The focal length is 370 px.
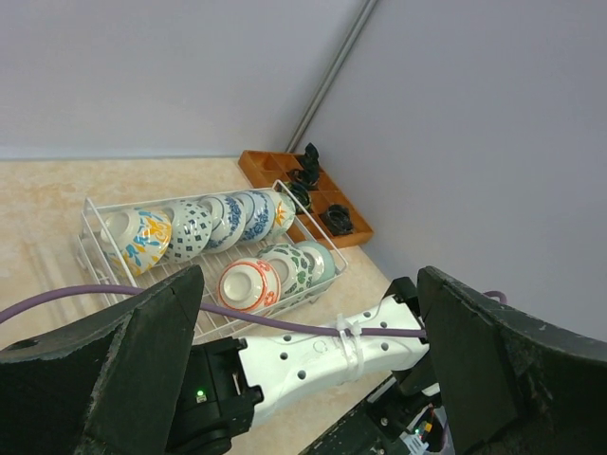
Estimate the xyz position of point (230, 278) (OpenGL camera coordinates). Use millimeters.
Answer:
(-125, -81, -601)

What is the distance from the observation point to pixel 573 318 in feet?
2.59

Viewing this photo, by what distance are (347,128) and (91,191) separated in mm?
694

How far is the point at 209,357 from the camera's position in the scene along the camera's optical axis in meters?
0.30

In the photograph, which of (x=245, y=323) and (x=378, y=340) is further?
(x=245, y=323)

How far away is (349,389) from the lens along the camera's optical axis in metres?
0.69

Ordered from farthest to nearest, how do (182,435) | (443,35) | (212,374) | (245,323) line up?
(443,35)
(245,323)
(212,374)
(182,435)

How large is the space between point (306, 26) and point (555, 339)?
993mm

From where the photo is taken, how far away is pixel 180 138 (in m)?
0.93

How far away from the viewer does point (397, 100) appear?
0.98m

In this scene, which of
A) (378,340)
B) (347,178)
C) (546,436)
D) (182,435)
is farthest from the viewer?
(347,178)

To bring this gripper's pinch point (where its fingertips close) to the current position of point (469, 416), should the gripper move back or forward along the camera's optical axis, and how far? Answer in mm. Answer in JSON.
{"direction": "back", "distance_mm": 48}

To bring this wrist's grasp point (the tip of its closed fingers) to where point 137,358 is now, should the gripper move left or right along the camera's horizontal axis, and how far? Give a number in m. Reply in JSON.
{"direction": "left", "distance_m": 0.045}

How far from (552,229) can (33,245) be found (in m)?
0.99

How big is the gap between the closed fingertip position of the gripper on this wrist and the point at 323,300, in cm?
69.8

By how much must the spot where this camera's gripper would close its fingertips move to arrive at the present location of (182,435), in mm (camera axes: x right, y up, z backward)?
(-93, -133, -121)

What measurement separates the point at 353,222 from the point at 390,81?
1.296ft

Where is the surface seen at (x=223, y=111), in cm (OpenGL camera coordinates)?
(-21.9, 30.1, -95.3)

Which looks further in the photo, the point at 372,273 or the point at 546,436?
the point at 372,273

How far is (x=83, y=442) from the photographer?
0.247 ft

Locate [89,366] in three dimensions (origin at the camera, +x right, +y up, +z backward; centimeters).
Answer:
(-4.4, -2.8, -7.4)

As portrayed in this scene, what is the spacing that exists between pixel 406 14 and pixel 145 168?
743 mm

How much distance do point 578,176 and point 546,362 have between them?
85.4cm

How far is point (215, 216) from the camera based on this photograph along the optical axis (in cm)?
65.9

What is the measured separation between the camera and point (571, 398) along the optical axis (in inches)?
2.41

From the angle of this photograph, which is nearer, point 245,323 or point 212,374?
point 212,374

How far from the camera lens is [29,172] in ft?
2.26
